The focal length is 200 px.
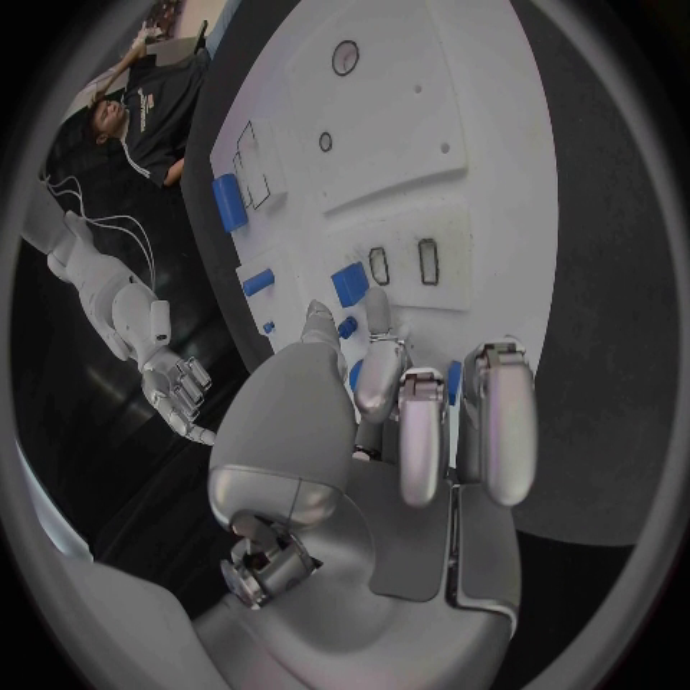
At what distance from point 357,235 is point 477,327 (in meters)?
0.100

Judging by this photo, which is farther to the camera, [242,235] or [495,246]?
[242,235]

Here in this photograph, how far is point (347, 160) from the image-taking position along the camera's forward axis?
0.111 metres

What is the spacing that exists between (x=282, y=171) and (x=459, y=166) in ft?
0.511

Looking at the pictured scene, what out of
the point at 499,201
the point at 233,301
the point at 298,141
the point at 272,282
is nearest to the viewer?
the point at 499,201

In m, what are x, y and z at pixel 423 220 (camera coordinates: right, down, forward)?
(0.044, -0.060, 0.102)

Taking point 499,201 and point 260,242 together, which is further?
point 260,242

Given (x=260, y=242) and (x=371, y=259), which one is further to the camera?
(x=260, y=242)

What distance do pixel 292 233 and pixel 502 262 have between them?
0.183m

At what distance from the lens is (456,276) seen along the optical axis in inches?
4.14

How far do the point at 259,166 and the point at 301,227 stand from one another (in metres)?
0.067

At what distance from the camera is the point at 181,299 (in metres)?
0.645

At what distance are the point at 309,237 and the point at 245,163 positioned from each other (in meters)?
0.105

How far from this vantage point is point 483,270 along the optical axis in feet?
0.323

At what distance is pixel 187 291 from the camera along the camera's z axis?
64.9 centimetres

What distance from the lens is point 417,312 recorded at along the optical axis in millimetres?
141

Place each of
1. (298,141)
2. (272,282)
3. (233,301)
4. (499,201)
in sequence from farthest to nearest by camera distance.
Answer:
(233,301) → (272,282) → (298,141) → (499,201)

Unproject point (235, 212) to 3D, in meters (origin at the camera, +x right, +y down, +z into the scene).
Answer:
(-0.143, -0.135, 0.199)

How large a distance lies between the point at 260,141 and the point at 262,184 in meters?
0.035

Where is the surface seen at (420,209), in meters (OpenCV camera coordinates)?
(0.043, -0.066, 0.102)

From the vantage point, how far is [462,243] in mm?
95

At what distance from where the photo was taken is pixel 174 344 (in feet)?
2.195

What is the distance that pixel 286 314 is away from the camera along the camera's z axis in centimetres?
23.8
